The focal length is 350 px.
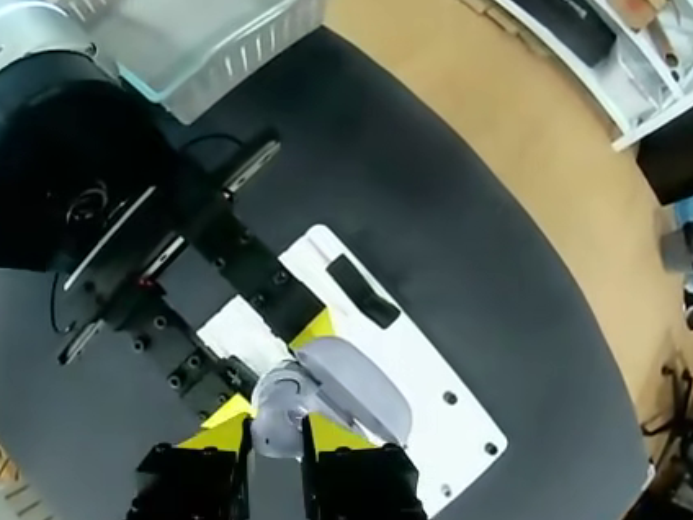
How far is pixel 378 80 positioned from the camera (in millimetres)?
349

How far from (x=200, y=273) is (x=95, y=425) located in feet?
0.657

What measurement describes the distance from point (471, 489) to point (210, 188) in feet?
1.213

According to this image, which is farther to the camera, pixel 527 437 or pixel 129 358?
pixel 527 437

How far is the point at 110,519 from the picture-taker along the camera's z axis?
23.5 centimetres

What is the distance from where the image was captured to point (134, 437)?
0.846ft

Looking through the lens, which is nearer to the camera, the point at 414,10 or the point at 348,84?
the point at 348,84

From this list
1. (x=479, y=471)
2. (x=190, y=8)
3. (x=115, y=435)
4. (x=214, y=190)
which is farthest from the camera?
(x=190, y=8)

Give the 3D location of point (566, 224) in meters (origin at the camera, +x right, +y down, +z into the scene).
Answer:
(0.925, -0.166, 1.232)

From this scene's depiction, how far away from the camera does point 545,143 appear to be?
128.1cm

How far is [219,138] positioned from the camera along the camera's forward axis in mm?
316

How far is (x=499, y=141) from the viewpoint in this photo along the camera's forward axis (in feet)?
4.091

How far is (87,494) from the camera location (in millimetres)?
236

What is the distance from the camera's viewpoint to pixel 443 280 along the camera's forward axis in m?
0.320

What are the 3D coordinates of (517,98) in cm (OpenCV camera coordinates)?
(78.8, -72.5, 129.9)

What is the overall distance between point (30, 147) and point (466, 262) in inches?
13.13

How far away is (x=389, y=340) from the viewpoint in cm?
29.8

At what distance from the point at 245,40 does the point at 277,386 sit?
0.997ft

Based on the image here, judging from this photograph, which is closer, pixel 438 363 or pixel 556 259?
pixel 438 363

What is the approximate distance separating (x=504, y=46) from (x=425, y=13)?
0.411 metres

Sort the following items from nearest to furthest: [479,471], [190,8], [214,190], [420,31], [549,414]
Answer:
[214,190], [479,471], [549,414], [190,8], [420,31]

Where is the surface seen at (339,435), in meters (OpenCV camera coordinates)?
(-0.001, 0.053, 0.096)

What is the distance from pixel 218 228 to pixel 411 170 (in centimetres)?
25.1
